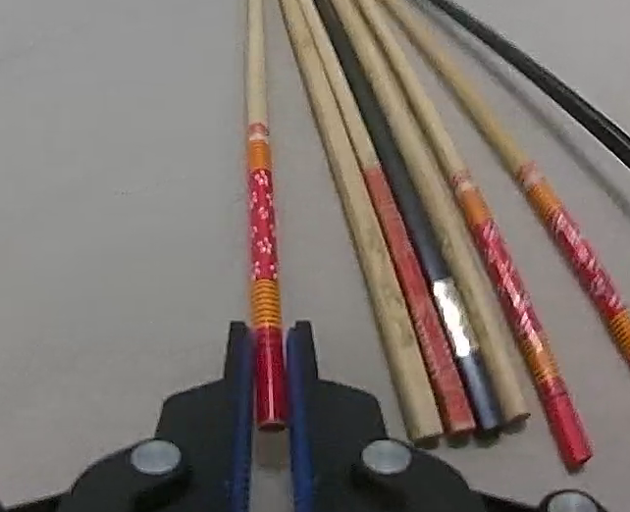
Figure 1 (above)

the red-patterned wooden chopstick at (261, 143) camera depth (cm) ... 17
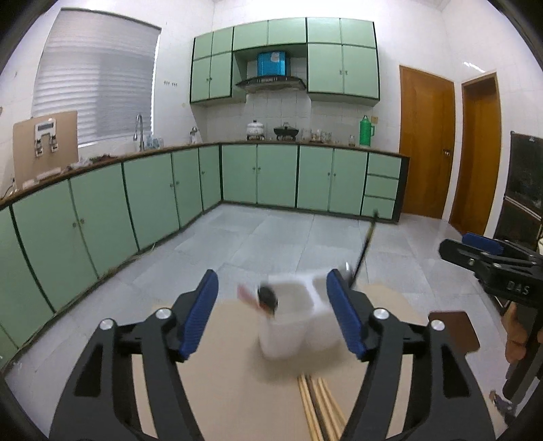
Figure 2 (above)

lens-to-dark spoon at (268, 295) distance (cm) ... 27
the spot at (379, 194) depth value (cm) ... 198
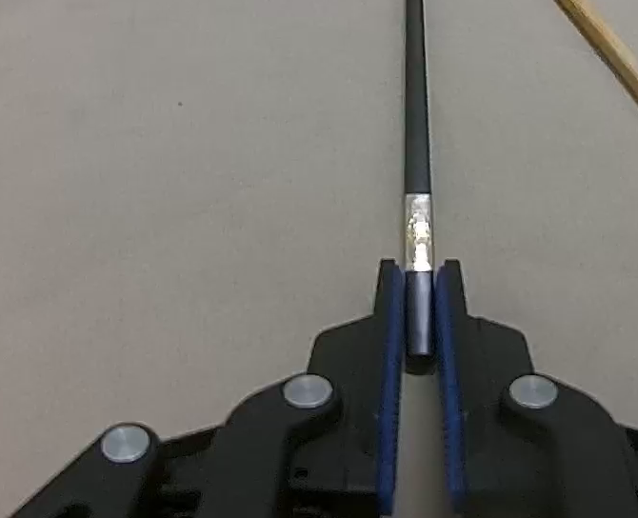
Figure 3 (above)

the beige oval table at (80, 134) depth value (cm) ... 15
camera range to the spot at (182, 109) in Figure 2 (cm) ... 220
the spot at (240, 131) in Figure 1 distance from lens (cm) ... 18
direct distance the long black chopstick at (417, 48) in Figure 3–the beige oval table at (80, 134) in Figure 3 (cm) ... 10
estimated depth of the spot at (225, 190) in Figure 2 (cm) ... 252
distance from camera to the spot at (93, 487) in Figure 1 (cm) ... 7
